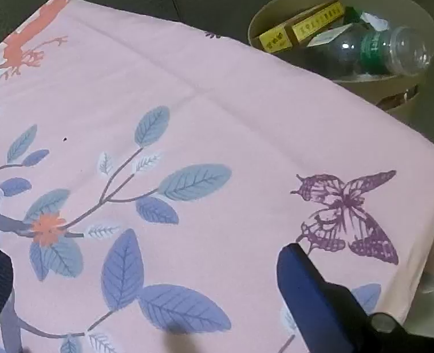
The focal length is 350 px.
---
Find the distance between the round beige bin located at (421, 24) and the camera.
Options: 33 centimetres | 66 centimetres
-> 33 centimetres
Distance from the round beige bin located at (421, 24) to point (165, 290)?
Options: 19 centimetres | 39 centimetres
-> 39 centimetres
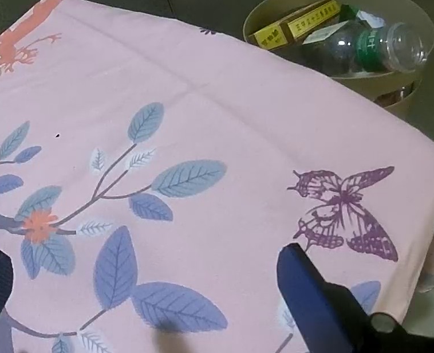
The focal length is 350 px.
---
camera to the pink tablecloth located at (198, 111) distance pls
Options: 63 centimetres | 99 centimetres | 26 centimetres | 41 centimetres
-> 26 centimetres
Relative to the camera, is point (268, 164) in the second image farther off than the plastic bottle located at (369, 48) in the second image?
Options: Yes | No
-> No
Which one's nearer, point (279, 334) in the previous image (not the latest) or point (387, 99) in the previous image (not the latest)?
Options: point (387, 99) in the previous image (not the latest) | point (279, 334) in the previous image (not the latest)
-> point (279, 334) in the previous image (not the latest)
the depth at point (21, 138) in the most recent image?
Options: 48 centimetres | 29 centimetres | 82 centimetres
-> 29 centimetres
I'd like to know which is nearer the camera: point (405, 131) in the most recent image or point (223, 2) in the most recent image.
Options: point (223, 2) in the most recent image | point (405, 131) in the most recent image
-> point (405, 131) in the most recent image
